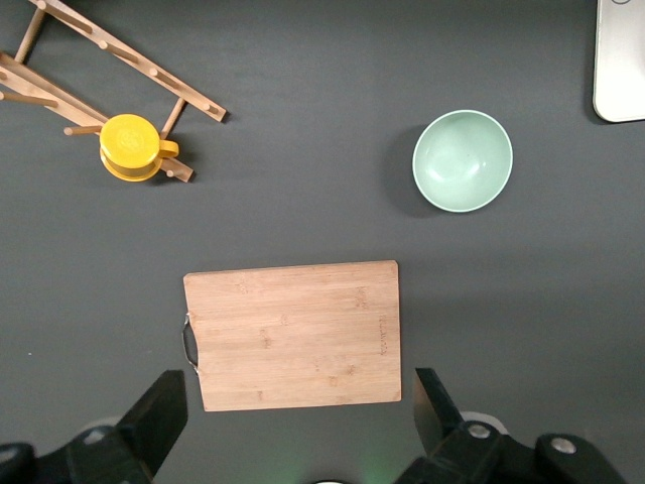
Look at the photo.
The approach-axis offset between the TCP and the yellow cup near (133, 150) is 31.9 cm.
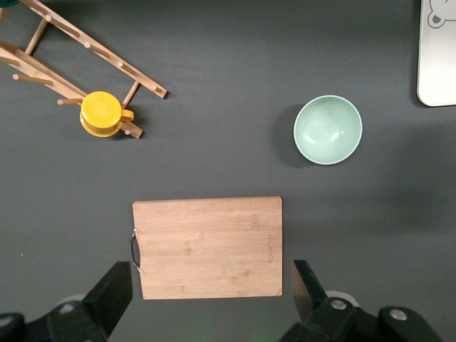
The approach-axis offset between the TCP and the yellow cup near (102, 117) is 33.2 cm.
